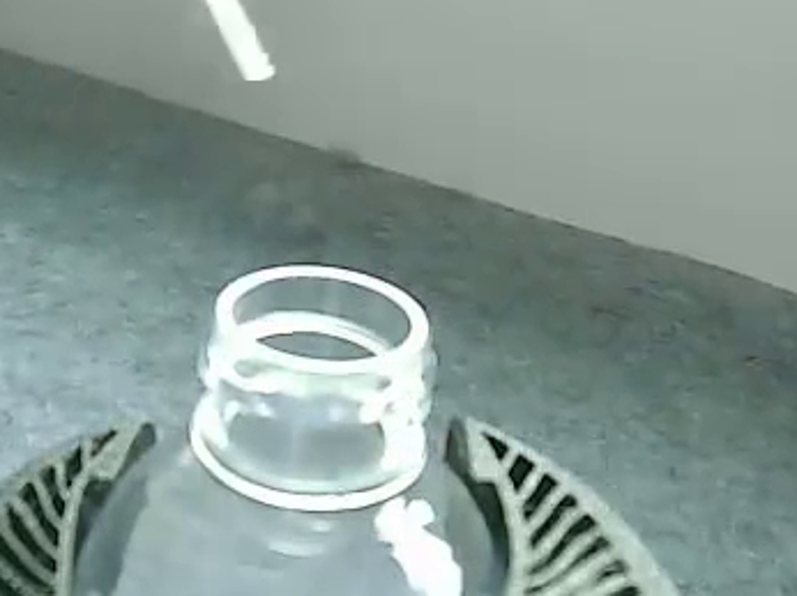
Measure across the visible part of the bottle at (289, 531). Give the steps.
True size ≈ 4.1 cm
Endpoints: (88, 531), (489, 531)
Size in the image = 489 - 88 = 401 px
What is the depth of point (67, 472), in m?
0.110
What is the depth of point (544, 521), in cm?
10.2
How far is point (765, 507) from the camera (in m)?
0.330
